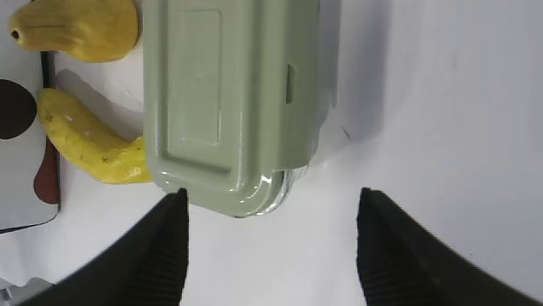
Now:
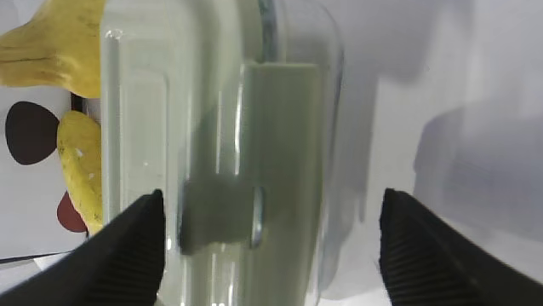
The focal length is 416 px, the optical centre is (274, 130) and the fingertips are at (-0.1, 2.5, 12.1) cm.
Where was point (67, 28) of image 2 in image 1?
[80, 1]
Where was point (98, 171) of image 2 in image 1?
[92, 130]
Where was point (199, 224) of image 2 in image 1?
[253, 96]
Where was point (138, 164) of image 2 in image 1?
[190, 79]
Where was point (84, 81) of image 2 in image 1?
[93, 45]
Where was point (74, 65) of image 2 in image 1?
[86, 31]
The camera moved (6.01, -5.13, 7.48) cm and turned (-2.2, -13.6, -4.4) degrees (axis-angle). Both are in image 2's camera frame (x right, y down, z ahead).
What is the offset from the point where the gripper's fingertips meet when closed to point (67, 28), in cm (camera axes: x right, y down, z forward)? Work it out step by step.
In image 1: (80, 1)
Lens distortion: small
Without the rotation = (80, 1) rotated by (2.2, 13.6, 4.4) degrees = (198, -17)
Parallax in x = 198 - 67 = 131 px
Pixels from centre = 198 - 274 = -76 px
Depth = (focal length × move right - pixels from centre × move ahead) / parallax = (416 × 6.01 - (-76) × 7.48) / 131 = (2500.16 - (-568.48)) / 131 = 3068.64 / 131 = 23.4 cm
Right of the camera ≈ -11.5 cm
Down from the camera ≈ -5.6 cm
From the fingertips = (right, down, depth) - fingertips = (-11.5, -5.6, 23.4) - (-0.1, 2.5, 12.1) = (-11.4, -8.1, 11.3) cm
Between the fingers? no
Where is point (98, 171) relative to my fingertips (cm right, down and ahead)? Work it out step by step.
In image 1: (92, 130)
Lens distortion: small
Without the rotation = (92, 130) rotated by (2.2, 13.6, 4.4) degrees = (201, 105)
Parallax in x = 201 - 98 = 103 px
Pixels from centre = 201 - 274 = -73 px
Depth = (focal length × move right - pixels from centre × move ahead) / parallax = (416 × 6.01 - (-73) × 7.48) / 103 = (2500.16 - (-546.04)) / 103 = 3046.2 / 103 = 29.6 cm
Right of the camera = (x - centre x) × depth / focal length = (98 - 274) × 29.6 / 416 = -12.5 cm
Down from the camera = (y - centre y) × depth / focal length = (171 - 130) × 29.6 / 416 = 2.9 cm
From the fingertips = (right, down, depth) - fingertips = (-12.5, 2.9, 29.6) - (-0.1, 2.5, 12.1) = (-12.4, 0.4, 17.5) cm
Between the fingers? no
